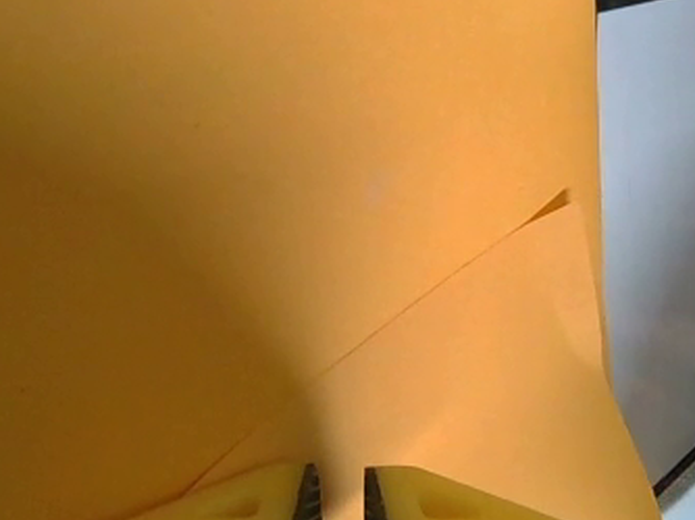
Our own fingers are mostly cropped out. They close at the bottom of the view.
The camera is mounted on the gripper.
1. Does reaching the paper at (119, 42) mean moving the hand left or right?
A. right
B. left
B.
